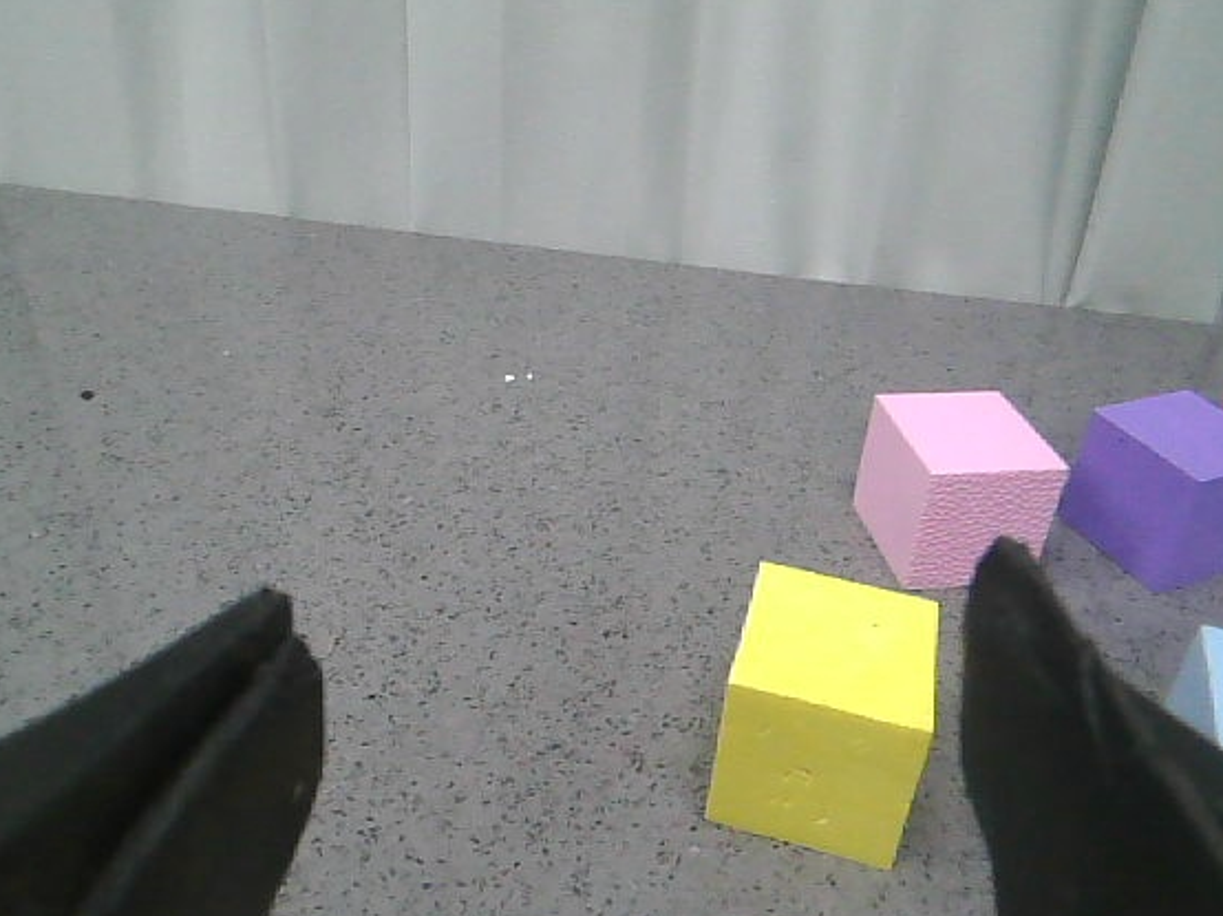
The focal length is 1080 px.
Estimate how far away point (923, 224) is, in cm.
70.7
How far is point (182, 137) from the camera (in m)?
0.722
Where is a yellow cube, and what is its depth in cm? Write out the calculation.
Location: (828, 705)
Edges: (794, 842), (864, 586)
Size in the image = sqrt((864 - 794)^2 + (842 - 586)^2) = 265 px
True size: about 8.3 cm
Depth = focal length * true size / size in the image = 1080 * 8.3 / 265 = 33.8 cm
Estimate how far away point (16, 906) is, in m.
0.065
